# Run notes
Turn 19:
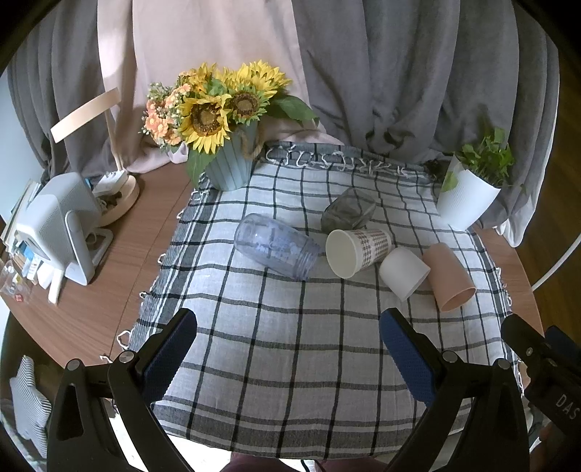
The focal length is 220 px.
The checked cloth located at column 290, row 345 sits 28 centimeters from the camera.
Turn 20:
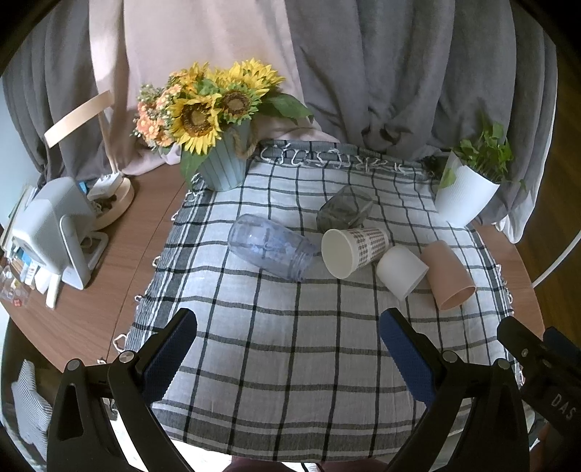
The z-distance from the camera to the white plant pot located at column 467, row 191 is 35 centimeters.
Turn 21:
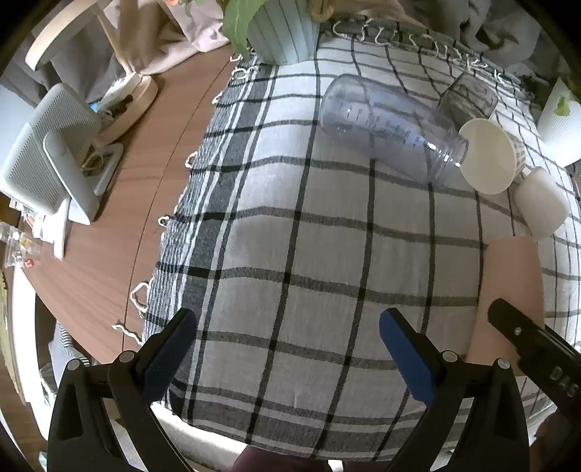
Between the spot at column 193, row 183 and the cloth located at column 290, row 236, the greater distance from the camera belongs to the spot at column 193, row 183.
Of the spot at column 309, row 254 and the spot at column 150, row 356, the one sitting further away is the spot at column 309, row 254.
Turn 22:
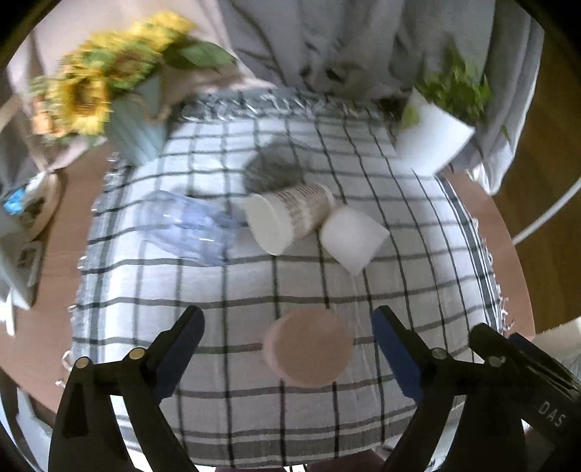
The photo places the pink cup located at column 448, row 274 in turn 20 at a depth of 28 centimeters.
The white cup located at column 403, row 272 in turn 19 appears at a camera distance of 29 centimeters.
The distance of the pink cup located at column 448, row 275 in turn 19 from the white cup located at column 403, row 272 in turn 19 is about 9 centimeters.
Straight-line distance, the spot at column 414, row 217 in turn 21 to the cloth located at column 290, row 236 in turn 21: 11 centimeters.
